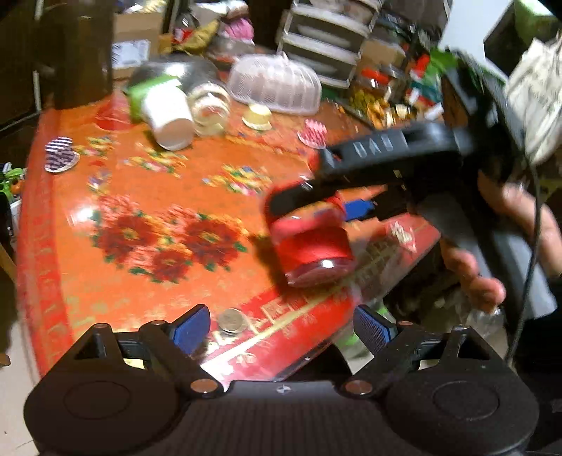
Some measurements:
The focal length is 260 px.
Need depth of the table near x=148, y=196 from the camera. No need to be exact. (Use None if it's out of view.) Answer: About 25 centimetres.
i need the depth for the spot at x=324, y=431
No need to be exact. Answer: 4 centimetres, roughly.
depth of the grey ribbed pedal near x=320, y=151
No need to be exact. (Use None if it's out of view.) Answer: None
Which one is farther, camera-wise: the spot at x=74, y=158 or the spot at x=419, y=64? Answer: the spot at x=419, y=64
